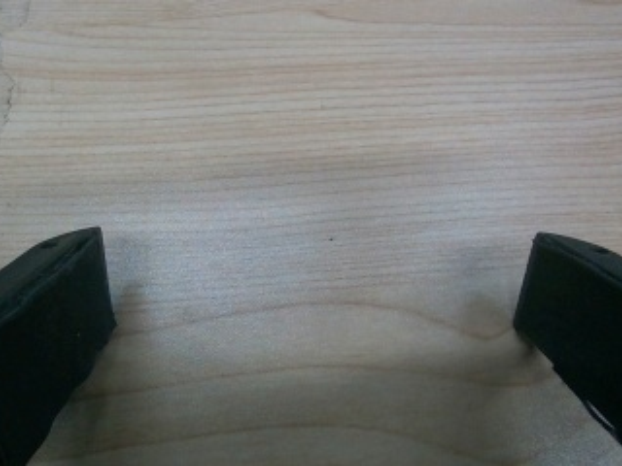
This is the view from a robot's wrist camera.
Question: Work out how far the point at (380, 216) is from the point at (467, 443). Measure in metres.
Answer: 0.058

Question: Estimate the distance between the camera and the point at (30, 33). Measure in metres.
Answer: 0.129

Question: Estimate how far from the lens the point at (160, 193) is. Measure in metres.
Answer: 0.109

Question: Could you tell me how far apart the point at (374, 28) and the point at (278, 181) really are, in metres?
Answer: 0.065

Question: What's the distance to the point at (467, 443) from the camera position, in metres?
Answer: 0.101

